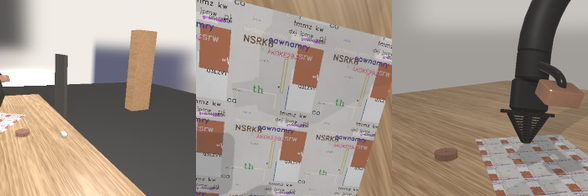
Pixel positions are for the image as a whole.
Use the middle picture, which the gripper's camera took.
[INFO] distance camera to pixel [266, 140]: 14 cm
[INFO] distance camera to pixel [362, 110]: 15 cm
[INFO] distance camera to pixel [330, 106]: 14 cm
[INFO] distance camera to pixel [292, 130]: 15 cm
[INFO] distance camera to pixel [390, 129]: 15 cm
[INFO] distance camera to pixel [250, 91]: 14 cm
